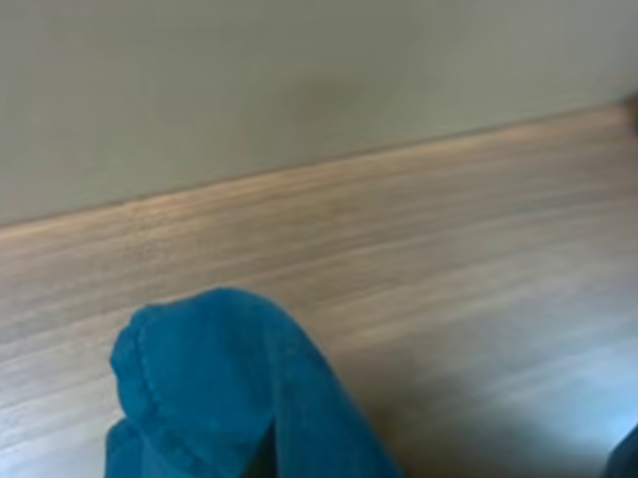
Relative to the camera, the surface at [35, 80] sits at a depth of 295 mm.
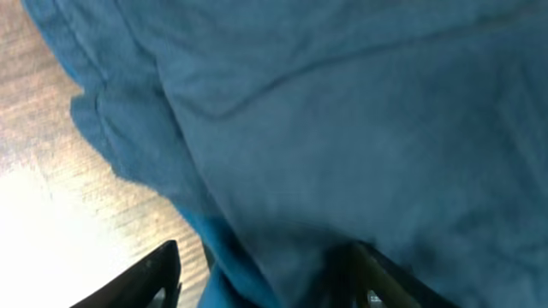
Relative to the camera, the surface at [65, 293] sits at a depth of 140 mm.
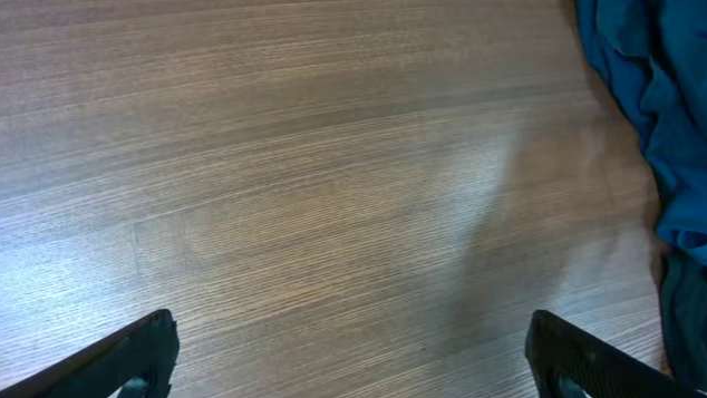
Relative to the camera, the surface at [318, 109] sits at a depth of 345 mm.
